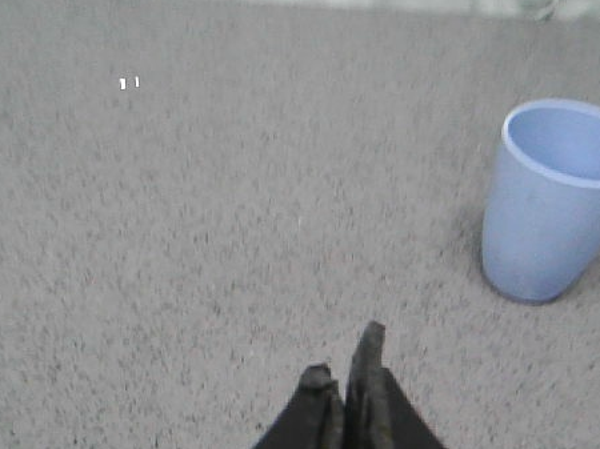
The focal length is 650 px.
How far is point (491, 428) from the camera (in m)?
0.342
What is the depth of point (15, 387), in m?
0.335
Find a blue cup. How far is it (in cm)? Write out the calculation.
Location: (574, 161)
Endpoints: (492, 283), (599, 108)
Size in pixels = sqrt((599 - 492)^2 + (283 - 108)^2) = 205 px
Physical size: about 11.9 cm
Distance = focal length * physical size / size in pixels = 650 * 11.9 / 205 = 37.7 cm
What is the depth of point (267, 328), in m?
0.375
